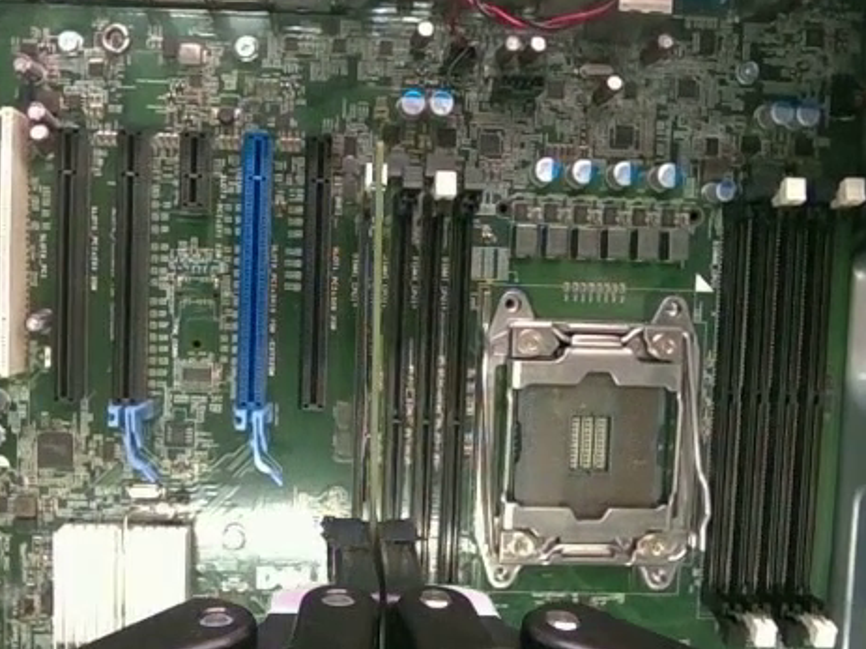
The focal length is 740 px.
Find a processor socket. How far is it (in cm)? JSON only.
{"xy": [590, 474], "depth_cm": 25.3}
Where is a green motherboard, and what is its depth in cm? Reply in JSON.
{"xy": [419, 225], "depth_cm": 24.8}
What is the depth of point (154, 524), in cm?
25.0
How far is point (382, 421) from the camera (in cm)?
25.0
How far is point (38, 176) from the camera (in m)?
0.245
